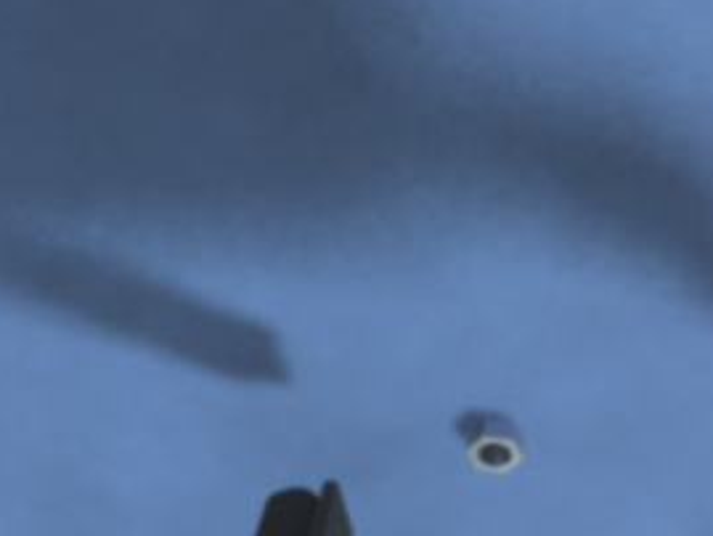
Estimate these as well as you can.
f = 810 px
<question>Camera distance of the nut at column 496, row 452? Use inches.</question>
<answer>Looks like 6 in.</answer>
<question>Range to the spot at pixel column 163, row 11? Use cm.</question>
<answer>Roughly 12 cm.</answer>
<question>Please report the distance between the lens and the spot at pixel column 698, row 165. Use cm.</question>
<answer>It's roughly 12 cm from the lens.</answer>
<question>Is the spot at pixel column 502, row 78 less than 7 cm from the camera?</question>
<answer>No</answer>
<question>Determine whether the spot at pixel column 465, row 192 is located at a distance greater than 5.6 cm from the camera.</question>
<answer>Yes</answer>
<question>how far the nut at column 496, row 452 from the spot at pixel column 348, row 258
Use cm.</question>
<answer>The distance is about 5 cm.</answer>
